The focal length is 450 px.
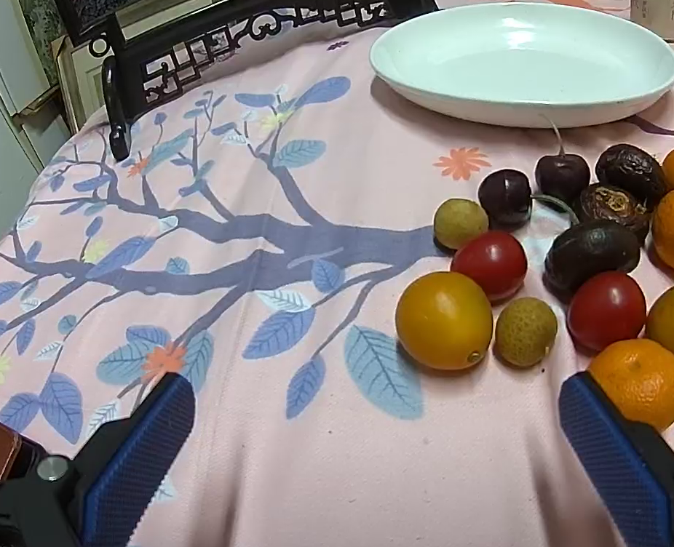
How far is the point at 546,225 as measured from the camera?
206mm

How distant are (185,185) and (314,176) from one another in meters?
0.105

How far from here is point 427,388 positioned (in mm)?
166

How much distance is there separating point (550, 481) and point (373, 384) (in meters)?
0.077

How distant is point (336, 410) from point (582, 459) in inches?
3.82

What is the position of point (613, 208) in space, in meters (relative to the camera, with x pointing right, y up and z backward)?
(0.130, 0.029, -0.180)

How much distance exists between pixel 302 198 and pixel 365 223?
0.048 meters

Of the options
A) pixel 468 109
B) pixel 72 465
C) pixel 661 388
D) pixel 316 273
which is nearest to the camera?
pixel 72 465

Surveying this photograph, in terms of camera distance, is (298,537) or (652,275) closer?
(298,537)

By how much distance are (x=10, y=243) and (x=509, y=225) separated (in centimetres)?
40.4

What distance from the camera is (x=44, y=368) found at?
0.221 m

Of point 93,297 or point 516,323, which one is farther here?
point 93,297

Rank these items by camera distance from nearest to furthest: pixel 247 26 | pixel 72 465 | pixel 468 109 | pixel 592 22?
pixel 72 465 < pixel 468 109 < pixel 592 22 < pixel 247 26

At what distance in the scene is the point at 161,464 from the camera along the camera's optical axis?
9.4 cm

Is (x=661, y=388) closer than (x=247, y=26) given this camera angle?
Yes

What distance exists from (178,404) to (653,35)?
0.429m

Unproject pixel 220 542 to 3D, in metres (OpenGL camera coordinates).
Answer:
(-0.044, -0.098, -0.139)

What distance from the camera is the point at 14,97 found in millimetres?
1027

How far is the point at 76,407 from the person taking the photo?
197mm

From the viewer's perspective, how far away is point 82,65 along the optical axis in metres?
1.128

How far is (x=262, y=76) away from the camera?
1.440 ft

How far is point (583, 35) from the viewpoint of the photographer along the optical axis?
0.342m

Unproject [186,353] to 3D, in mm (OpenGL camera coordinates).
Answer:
(-73, -39, -205)
